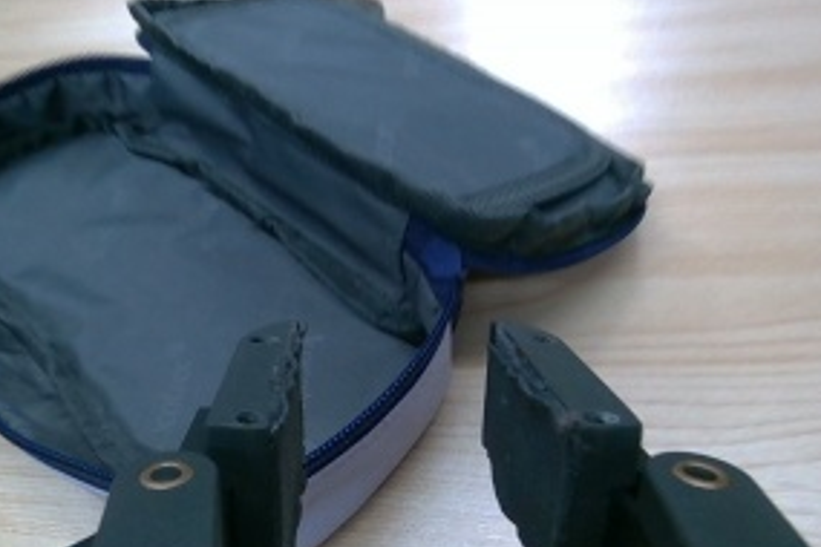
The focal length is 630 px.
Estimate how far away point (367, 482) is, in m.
0.166
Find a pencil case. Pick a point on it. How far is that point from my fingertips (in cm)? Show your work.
Where the fingertips would meet: pixel (394, 370), depth ≈ 11.2 cm
Pencil case: pixel (229, 182), depth ≈ 24.7 cm
Forward = object depth - fingertip depth = 24.7 - 11.2 = 13.5 cm
Right of the fingertips ≈ -5.4 cm
Down from the fingertips ≈ -6.6 cm
Distance = √(forward² + right² + down²) = √(13.5² + (-5.4)² + (-6.6)²) = 16.0 cm
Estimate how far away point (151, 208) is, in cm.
25.0
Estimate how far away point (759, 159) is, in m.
0.218
